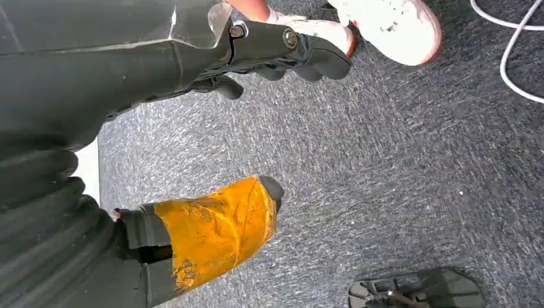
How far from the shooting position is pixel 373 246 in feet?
1.80

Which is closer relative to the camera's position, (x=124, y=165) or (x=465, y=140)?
(x=465, y=140)

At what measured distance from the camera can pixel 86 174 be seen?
125.7 centimetres

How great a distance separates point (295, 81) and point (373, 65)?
19.6 centimetres

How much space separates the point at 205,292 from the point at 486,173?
753 mm

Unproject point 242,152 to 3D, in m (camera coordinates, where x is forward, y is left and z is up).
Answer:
(0.774, 0.096, 0.009)

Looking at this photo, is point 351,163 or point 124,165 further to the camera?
point 124,165

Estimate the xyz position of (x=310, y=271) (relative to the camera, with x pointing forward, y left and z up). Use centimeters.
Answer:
(61.9, -7.6, -26.1)

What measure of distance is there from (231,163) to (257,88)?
0.23 meters

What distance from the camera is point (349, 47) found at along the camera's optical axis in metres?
0.61

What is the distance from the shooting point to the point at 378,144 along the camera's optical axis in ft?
1.86

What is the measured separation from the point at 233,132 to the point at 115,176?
67.7 centimetres

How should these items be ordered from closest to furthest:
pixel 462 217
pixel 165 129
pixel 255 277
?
1. pixel 462 217
2. pixel 255 277
3. pixel 165 129

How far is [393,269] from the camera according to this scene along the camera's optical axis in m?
0.52

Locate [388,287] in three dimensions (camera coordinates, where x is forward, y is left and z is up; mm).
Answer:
(511, -210, -247)

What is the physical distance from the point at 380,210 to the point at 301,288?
0.844ft

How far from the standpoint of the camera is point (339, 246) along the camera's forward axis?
0.59 m

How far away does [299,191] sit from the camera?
65.5cm

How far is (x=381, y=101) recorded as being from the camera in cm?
57.4

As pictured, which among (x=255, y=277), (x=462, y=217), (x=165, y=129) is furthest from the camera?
(x=165, y=129)

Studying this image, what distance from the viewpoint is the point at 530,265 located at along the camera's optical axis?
416 millimetres

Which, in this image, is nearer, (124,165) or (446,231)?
(446,231)

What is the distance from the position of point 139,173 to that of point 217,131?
1.409ft
